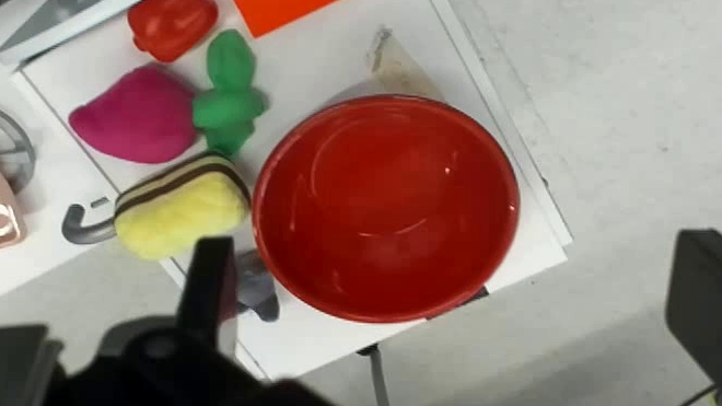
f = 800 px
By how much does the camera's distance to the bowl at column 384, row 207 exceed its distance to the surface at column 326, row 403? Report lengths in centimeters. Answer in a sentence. From the viewpoint, the bowl at column 384, row 207 is farther than the surface at column 326, row 403 by approximately 44 centimeters.
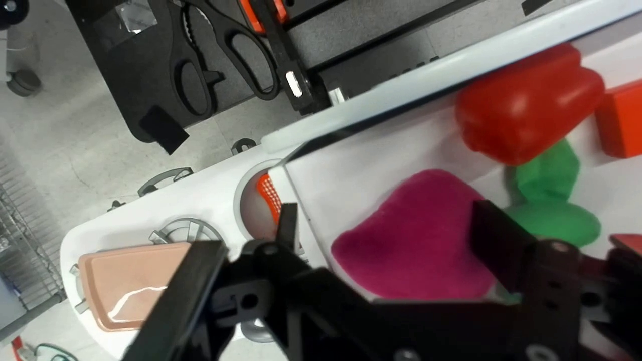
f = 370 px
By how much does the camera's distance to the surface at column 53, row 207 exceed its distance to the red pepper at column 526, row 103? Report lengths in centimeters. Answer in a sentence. From the viewpoint, the surface at column 53, row 207 is farther than the red pepper at column 526, row 103 by approximately 106 centimeters.
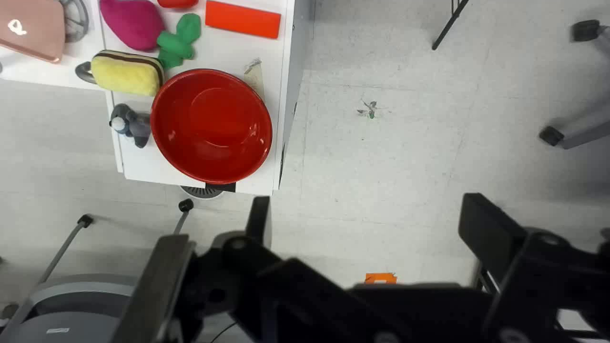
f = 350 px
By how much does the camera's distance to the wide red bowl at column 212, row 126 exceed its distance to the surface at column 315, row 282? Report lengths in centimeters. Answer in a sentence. From the viewpoint, the wide red bowl at column 212, row 126 is farther than the surface at column 315, row 282 by approximately 41 centimeters.
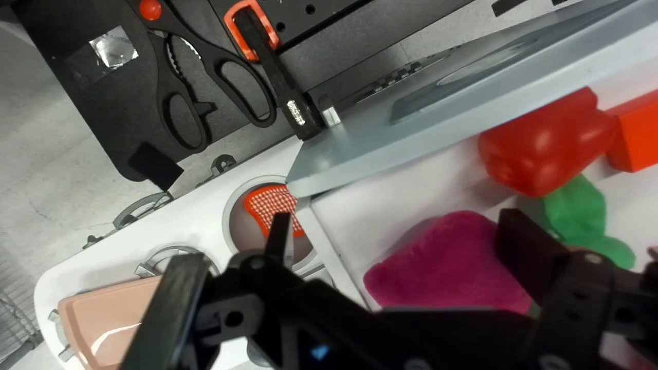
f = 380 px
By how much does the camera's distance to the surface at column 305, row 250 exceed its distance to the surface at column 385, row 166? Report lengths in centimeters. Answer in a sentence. From the viewpoint, the surface at column 305, row 250 is farther than the surface at column 385, row 166 by approximately 48 centimeters.
